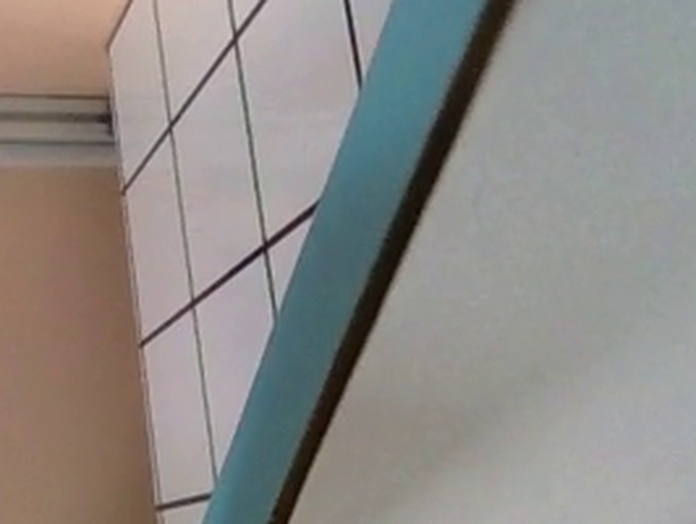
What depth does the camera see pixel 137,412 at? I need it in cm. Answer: Approximately 71.0 centimetres.
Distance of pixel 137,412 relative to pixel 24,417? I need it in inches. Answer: ~3.1 inches
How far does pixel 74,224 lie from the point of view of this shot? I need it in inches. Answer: Roughly 28.9 inches.
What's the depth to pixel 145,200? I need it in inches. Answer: Estimated at 24.0 inches.
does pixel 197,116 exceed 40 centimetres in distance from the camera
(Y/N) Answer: Y.
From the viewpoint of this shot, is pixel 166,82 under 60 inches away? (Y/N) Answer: Y.
